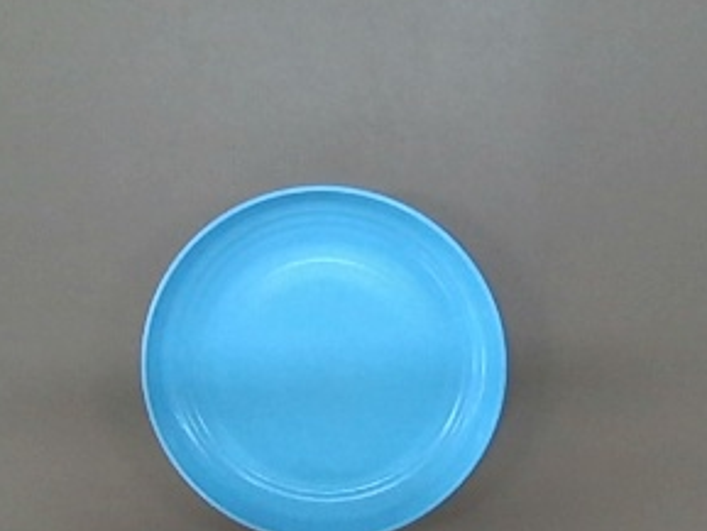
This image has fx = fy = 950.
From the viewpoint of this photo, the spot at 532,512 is 53.8 centimetres away.
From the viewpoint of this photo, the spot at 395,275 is 52.0 centimetres away.
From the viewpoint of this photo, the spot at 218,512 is 53.8 centimetres away.
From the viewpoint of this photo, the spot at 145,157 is 52.1 centimetres away.
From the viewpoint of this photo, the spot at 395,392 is 52.5 centimetres away.
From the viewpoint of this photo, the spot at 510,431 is 53.4 centimetres away.
